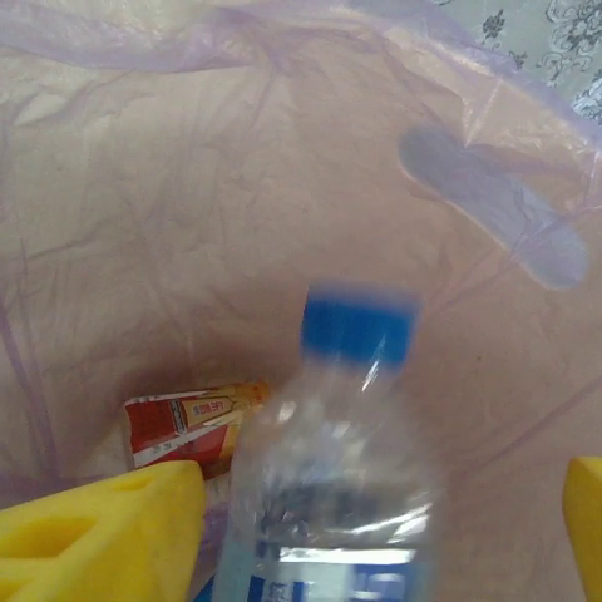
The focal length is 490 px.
Query: Of the two upright gridlines in a rule-of-thirds overlay, which one, left or right, is more distant from the pink liner located at [570, 376]?
Result: left
Query: If the gripper moved sideways into the pink liner located at [570, 376], which side of the gripper, left or right, would trail behind the contact, as the camera sees it?
Result: left
Query: If I tell the robot to shift its gripper rightward in the camera frame, will that help it reach the red-and-white packet located at [181, 427]?
Result: no
Query: Tapping the red-and-white packet located at [181, 427] on its left edge sends it which way, toward the centre or away from the centre of the image?
Result: toward the centre
Query: If the true camera distance of the red-and-white packet located at [181, 427] were mistakenly recorded as the distance of the pink liner located at [570, 376], would the recorded value for the pink liner located at [570, 376] be too high or too low?
Result: too high
